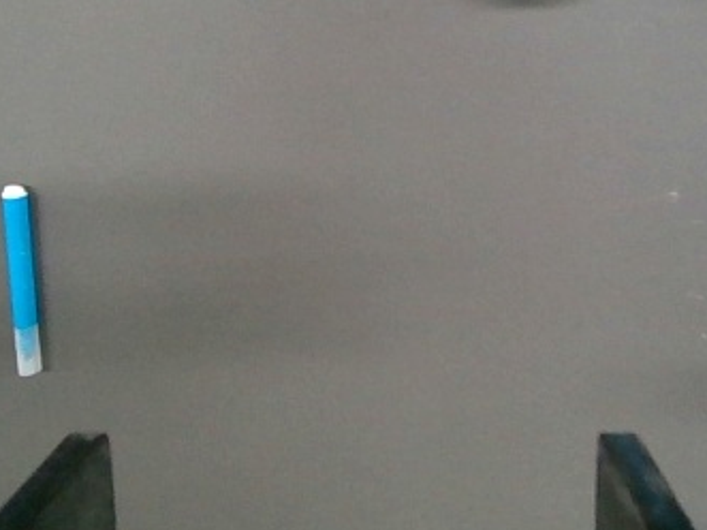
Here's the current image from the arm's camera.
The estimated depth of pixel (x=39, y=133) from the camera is 53 centimeters.
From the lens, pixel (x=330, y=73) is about 50 centimeters away.
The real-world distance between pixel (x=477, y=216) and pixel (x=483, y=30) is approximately 12 centimeters.
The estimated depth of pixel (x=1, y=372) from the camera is 60 centimeters.
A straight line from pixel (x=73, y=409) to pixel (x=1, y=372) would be 6 centimeters long.
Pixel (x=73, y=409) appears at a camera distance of 60 centimeters.
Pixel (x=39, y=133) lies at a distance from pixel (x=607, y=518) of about 48 centimeters.
